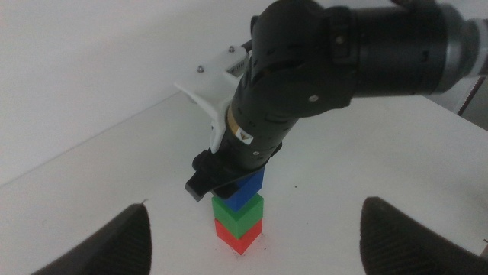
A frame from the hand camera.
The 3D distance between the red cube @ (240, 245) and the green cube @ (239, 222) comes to 6.5 cm.
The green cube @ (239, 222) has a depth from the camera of 44.9 cm.
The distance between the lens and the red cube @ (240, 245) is 49.7 cm.
